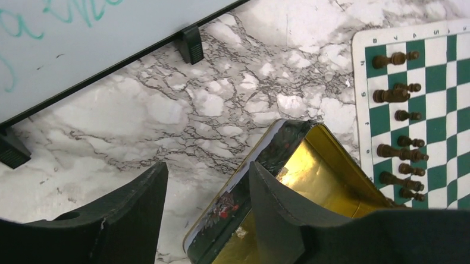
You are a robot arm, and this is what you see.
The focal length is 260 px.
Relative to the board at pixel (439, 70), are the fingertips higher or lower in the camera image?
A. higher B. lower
B. lower
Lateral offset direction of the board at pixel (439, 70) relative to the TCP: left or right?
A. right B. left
A. right
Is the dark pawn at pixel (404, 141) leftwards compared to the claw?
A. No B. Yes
A. No
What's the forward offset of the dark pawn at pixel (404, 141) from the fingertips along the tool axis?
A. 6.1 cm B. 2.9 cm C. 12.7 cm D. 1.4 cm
C. 12.7 cm
